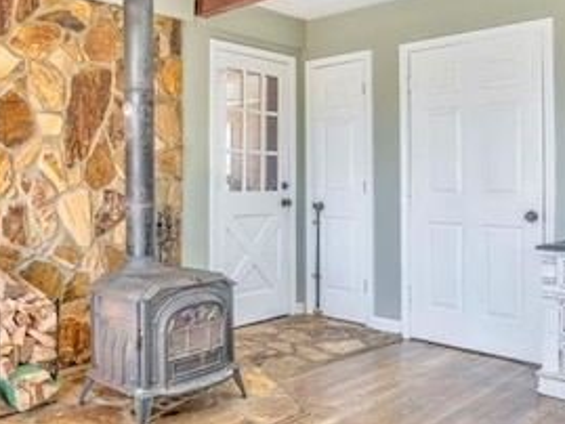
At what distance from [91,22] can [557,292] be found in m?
3.12

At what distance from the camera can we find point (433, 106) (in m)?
4.52

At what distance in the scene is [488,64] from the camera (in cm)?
428

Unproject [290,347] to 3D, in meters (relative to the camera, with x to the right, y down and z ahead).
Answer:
(0.02, 0.92, 4.25)

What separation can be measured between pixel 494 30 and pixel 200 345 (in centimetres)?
289

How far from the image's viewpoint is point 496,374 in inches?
156

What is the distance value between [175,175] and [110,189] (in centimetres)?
58

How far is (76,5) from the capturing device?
345 centimetres

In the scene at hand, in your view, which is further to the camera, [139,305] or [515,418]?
[515,418]

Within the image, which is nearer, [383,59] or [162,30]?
[162,30]

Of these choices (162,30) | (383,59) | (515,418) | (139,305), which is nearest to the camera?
(139,305)

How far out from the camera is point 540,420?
328 cm

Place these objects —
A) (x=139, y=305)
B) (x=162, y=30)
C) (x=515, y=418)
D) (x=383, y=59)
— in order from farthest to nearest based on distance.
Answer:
(x=383, y=59)
(x=162, y=30)
(x=515, y=418)
(x=139, y=305)

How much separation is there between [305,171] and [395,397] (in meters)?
2.25

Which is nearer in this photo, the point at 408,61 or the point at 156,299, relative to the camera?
the point at 156,299

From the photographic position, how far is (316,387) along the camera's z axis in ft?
11.6

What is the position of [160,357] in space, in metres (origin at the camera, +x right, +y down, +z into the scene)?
(-0.58, 0.67, 2.76)

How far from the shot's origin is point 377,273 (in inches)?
193

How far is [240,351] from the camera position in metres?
4.08

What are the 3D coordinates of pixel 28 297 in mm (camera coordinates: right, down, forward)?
(-1300, 436, 2902)

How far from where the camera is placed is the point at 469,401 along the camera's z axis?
3.48 meters

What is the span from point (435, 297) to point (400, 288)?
0.28 metres

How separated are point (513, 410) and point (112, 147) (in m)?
2.68
